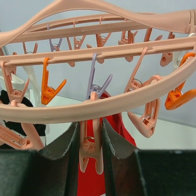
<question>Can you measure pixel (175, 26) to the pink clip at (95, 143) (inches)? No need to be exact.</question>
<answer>8 in</answer>
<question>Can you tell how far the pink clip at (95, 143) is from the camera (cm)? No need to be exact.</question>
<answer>It's about 13 cm away.</answer>
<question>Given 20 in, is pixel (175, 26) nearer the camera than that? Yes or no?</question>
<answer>yes</answer>
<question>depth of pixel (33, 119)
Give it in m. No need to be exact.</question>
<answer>It's roughly 0.13 m from the lens.</answer>
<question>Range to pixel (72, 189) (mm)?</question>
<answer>About 68 mm.</answer>
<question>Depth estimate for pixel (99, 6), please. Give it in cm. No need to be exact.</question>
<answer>About 23 cm from the camera.</answer>
